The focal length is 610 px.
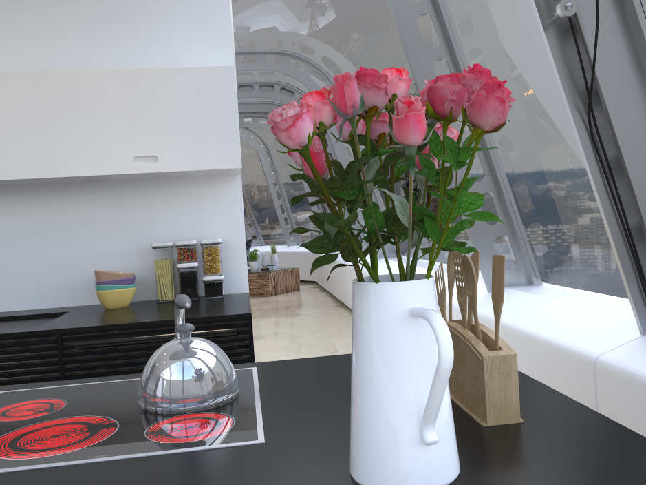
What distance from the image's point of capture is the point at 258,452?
3.33 ft

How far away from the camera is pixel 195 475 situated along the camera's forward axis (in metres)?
0.94

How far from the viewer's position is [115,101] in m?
2.98

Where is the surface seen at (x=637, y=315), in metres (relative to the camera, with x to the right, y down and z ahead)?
(1.23, 0.28, 2.39)

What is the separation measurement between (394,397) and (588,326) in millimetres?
2168

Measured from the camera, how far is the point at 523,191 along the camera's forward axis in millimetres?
3627

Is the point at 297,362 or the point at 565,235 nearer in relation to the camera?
the point at 297,362

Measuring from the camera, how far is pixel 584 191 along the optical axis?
3003 mm

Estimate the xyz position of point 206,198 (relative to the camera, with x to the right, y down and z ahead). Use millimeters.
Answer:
(-645, -243, 3388)

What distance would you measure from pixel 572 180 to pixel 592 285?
601 millimetres

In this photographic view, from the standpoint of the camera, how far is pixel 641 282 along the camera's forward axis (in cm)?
237

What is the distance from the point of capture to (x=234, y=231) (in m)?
3.41

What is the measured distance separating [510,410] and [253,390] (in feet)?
1.91

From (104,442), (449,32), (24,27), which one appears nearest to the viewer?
(104,442)

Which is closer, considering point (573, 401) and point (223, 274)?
point (573, 401)

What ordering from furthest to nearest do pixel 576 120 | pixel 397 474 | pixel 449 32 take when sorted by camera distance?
1. pixel 449 32
2. pixel 576 120
3. pixel 397 474

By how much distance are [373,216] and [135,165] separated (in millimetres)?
2397

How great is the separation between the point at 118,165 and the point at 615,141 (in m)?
2.22

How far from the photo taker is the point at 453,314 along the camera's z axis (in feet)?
13.1

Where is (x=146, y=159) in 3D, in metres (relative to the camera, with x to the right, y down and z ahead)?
(-0.88, -0.41, 3.03)

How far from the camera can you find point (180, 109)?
3021 mm

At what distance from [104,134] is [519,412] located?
2.51 meters

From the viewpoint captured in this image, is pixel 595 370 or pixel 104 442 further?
pixel 595 370
